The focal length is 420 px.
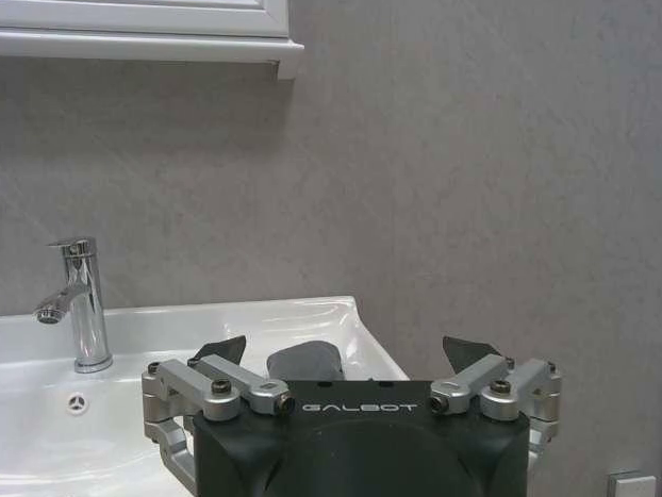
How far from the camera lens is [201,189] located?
0.67 m

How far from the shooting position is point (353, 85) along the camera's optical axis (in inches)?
27.42

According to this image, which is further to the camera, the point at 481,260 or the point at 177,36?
the point at 481,260

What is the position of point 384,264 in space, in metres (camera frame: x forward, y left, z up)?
(0.739, -0.095, -0.029)

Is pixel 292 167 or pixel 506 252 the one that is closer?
pixel 292 167

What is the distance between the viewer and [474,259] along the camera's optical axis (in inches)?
30.26

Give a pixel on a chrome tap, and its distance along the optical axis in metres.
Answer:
[83, 303], 0.572 metres

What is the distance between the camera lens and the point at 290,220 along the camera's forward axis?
27.58 inches

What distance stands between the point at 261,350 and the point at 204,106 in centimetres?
39.7

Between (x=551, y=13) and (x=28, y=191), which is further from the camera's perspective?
(x=551, y=13)

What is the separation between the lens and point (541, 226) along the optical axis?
785 millimetres

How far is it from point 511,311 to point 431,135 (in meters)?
0.37

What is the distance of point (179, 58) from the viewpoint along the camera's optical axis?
57.1 cm

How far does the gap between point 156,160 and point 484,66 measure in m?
0.58

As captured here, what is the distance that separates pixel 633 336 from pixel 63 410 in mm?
1021

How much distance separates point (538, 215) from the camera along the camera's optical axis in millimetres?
782

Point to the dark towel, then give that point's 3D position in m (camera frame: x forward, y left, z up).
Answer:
[305,361], at (0.492, 0.030, -0.134)

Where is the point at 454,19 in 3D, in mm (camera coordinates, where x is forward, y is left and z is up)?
(716, -215, 397)

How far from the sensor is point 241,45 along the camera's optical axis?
0.55 metres
